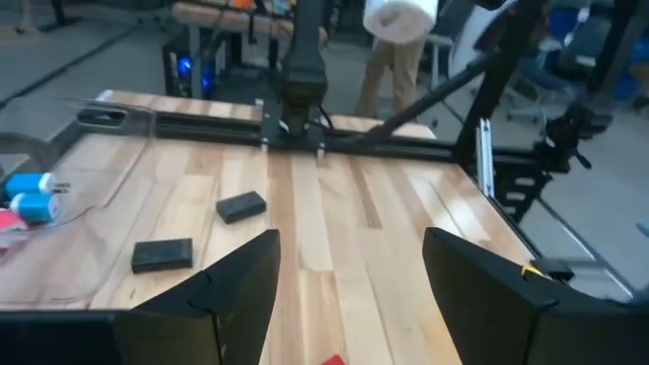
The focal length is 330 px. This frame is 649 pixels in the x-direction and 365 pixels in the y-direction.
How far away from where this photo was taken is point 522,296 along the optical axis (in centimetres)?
6.2

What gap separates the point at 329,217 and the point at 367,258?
3.60 inches

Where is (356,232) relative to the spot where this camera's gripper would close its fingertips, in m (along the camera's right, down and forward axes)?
(0.033, 0.050, 0.372)

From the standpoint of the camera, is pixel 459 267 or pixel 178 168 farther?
pixel 178 168

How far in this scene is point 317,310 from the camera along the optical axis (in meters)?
0.363

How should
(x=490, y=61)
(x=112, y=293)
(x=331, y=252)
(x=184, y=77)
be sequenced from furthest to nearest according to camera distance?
(x=184, y=77)
(x=490, y=61)
(x=331, y=252)
(x=112, y=293)

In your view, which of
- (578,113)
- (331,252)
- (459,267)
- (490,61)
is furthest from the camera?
(578,113)

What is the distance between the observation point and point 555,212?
2220 mm

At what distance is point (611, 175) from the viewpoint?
2.943 meters

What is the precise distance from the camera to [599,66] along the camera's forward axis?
67.3 centimetres

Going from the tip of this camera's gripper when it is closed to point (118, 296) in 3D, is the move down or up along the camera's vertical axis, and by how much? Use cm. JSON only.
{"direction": "down", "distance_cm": 9.5}

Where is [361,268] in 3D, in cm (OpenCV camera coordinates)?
(4.5, 10.7, 42.6)

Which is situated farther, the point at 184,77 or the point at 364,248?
the point at 184,77

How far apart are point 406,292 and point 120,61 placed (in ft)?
12.537

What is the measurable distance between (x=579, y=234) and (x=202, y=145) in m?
2.402

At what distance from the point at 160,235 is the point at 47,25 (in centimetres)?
497.9

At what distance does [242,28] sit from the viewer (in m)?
1.754

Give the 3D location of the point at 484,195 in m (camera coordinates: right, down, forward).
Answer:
(0.305, 0.018, 0.634)

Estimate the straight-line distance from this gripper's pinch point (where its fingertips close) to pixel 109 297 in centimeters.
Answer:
33.7

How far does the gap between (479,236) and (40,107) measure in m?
0.735

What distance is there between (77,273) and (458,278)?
406 millimetres

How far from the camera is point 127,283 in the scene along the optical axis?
13.76 inches

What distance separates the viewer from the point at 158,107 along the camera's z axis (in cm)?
69.6

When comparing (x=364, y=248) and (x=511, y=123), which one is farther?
(x=511, y=123)

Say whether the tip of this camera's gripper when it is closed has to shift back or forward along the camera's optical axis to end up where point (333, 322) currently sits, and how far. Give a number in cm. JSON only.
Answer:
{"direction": "forward", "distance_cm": 24.5}

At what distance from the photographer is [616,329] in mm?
44

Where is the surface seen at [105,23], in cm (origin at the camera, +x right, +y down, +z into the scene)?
(-291.7, -214.1, 428.6)
